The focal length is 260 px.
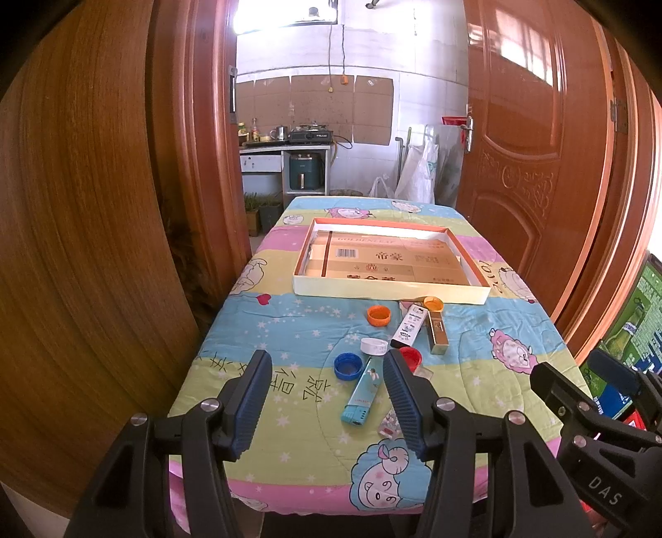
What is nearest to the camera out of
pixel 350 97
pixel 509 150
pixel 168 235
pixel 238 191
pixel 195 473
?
pixel 195 473

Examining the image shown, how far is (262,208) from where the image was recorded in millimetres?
1955

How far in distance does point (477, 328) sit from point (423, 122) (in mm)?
2248

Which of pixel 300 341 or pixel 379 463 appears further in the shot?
pixel 300 341

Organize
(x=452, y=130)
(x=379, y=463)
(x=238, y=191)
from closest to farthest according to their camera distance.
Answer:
1. (x=379, y=463)
2. (x=238, y=191)
3. (x=452, y=130)

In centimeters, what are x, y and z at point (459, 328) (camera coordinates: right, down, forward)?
(17.6, 5.3, 30.9)

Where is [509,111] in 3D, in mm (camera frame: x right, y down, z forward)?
(670, -657, 581)

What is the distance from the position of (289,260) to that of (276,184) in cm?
179.4

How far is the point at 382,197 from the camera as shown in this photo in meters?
1.469

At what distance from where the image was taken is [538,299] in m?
0.600

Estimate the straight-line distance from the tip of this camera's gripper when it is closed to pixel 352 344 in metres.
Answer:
0.168

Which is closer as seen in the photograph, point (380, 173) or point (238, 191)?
point (238, 191)

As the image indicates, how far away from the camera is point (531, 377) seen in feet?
0.363

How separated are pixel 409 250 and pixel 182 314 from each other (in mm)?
399

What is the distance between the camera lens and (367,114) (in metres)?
1.810

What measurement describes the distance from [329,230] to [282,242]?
0.105 metres

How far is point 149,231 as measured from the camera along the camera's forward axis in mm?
200

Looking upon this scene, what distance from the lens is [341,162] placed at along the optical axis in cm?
202.8

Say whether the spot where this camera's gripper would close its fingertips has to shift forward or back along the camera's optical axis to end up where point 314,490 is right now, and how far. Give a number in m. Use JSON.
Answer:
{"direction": "forward", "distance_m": 0.029}

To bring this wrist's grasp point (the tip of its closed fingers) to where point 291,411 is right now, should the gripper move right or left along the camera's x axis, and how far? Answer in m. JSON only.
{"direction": "left", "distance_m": 0.036}

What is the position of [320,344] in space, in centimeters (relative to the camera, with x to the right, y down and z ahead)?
(-0.9, 6.4, 29.2)

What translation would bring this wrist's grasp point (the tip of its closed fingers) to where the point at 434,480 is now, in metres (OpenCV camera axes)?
(0.027, 0.014, -0.083)

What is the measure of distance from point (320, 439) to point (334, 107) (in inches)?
92.01

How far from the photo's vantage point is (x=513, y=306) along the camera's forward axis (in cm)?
34.6

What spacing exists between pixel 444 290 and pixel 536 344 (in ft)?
0.572

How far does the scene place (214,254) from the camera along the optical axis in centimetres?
33.4

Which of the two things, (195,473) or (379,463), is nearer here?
(195,473)
